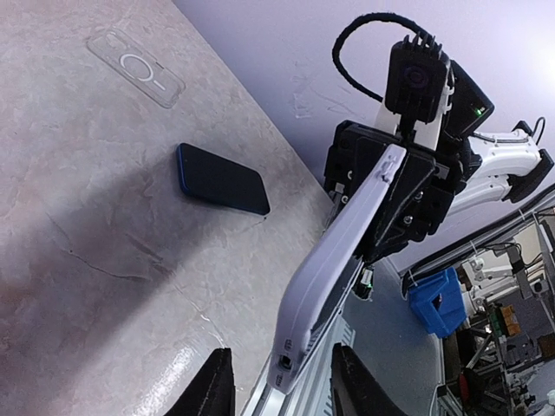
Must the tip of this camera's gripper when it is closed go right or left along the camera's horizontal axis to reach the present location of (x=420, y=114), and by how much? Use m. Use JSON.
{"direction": "right", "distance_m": 0.088}

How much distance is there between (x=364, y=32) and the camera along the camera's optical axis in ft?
1.80

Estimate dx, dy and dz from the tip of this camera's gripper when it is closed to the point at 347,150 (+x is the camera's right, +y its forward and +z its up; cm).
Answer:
(4.8, 11.9, 9.2)

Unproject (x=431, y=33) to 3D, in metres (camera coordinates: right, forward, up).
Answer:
(0.314, 0.504, 0.359)

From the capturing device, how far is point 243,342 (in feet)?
0.92

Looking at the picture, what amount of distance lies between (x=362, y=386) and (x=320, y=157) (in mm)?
653

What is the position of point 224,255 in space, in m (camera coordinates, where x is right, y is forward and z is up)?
(-0.058, 0.325, -0.050)

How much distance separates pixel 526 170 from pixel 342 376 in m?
0.46

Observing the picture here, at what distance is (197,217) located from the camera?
32.3cm

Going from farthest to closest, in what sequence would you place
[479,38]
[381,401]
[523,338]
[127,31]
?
[523,338] > [479,38] > [127,31] > [381,401]

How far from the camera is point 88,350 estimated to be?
169 millimetres

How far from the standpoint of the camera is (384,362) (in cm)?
46.3

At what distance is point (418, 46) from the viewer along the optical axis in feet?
0.47

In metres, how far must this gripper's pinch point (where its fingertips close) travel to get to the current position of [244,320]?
0.22

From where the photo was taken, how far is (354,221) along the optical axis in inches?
4.18

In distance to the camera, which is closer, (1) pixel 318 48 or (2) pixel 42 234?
(2) pixel 42 234

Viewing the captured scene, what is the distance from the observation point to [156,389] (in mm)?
191

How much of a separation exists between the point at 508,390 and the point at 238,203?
3.41 metres

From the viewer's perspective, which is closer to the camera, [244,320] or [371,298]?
[244,320]

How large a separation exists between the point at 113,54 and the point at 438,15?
599mm

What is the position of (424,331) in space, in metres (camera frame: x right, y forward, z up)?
(0.382, 0.697, -0.322)

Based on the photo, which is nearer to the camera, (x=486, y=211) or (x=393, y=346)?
(x=393, y=346)

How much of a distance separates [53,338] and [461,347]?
4289 mm

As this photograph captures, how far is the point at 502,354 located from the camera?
100.89 inches

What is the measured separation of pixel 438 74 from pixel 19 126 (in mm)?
323

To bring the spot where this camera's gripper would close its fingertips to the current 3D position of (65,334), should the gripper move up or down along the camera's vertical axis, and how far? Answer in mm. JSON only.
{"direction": "down", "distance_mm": 35}

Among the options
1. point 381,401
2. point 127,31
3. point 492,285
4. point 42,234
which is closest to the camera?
point 381,401
